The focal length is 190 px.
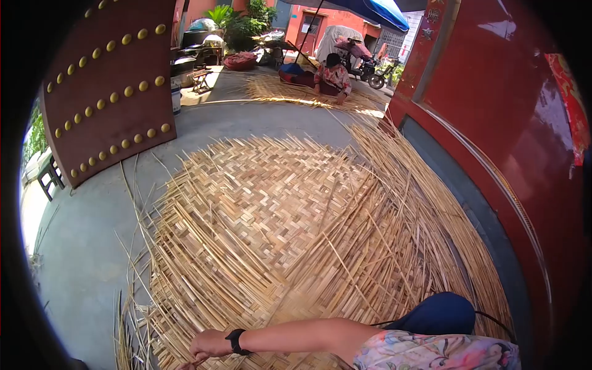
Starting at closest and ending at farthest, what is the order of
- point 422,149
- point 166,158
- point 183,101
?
point 166,158
point 422,149
point 183,101

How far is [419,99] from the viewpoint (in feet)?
4.729

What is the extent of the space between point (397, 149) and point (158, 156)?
189.9 centimetres

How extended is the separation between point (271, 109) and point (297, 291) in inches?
66.69

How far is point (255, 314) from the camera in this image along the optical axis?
513mm

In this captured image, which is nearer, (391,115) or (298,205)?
(298,205)

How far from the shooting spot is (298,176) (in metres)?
1.014

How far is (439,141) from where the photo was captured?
128.8 cm

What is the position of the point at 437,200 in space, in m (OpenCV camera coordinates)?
(0.951, 0.047, 1.169)

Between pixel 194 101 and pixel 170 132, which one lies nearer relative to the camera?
pixel 170 132

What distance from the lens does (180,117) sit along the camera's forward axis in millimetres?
1342

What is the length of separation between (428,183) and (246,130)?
1.452 m

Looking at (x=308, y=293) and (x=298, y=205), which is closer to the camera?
(x=308, y=293)

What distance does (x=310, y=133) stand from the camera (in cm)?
135.7

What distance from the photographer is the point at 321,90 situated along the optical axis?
2.991 metres

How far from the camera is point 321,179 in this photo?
40.67 inches

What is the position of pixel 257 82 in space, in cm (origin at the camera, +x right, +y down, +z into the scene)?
(-84.7, -183.5, 263.7)

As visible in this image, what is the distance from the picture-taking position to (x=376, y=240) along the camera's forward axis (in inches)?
33.27

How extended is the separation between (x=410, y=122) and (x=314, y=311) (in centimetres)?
182.9

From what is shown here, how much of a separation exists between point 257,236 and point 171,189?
505mm

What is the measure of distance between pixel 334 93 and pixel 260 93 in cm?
140.2

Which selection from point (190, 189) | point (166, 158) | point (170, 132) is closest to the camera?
point (190, 189)

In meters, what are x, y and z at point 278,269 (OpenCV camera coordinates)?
(-0.112, 0.275, 0.644)
